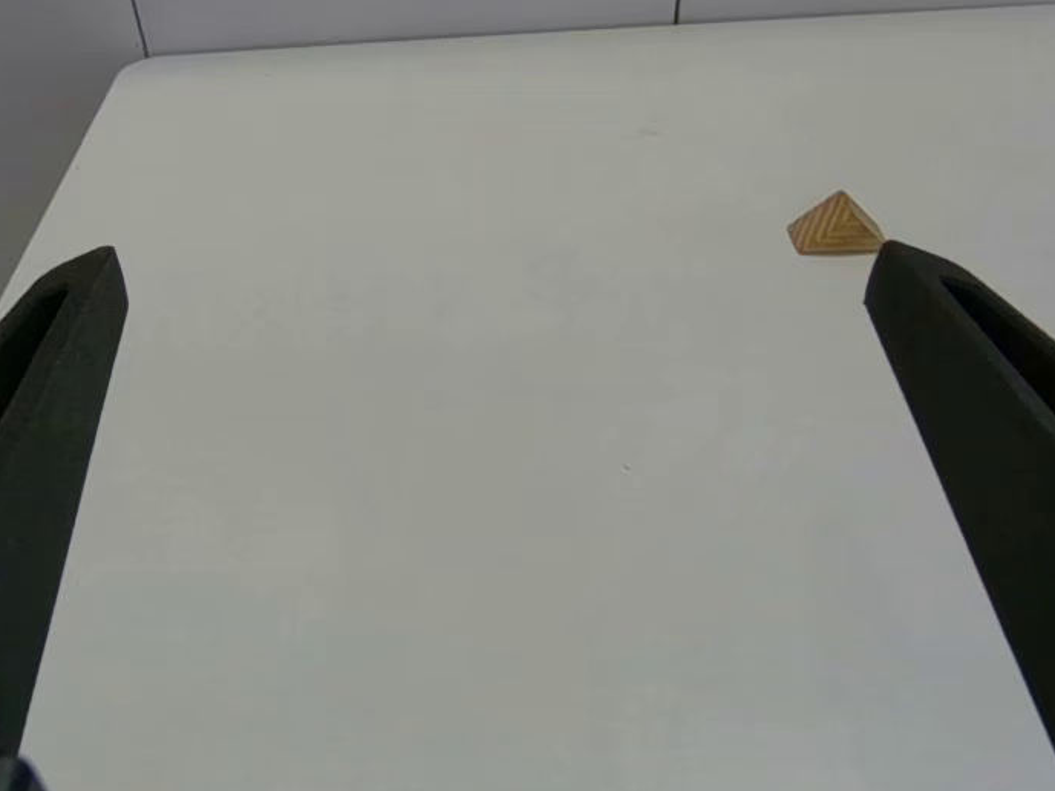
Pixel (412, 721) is 0 centimeters above the work surface.
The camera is 32 centimeters above the work surface.
